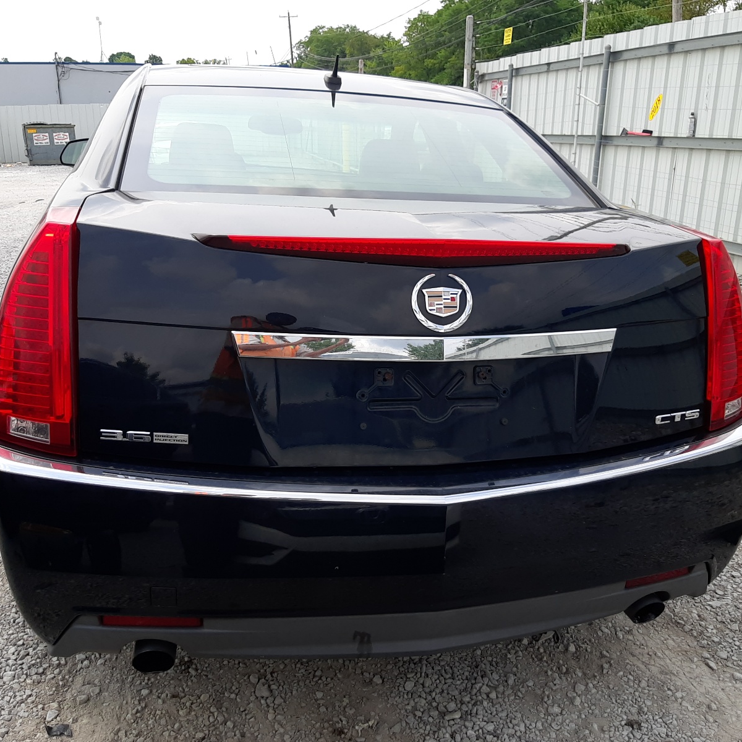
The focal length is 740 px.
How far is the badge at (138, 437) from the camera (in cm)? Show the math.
Opposite edges: (100, 434), (188, 439)
Physical size ~ 15.9 cm
Size in the image = sqrt((188 - 100)**2 + (439 - 434)**2) = 88 px
Depth = focal length * physical size / size in the image = 740 * 15.9 / 88 = 133.7 cm
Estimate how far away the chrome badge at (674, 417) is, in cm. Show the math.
Opposite edges: (655, 420), (700, 413)
Physical size ~ 9.8 cm
Size in the image = sqrt((700 - 655)**2 + (420 - 413)**2) = 46 px
Depth = focal length * physical size / size in the image = 740 * 9.8 / 46 = 157.7 cm
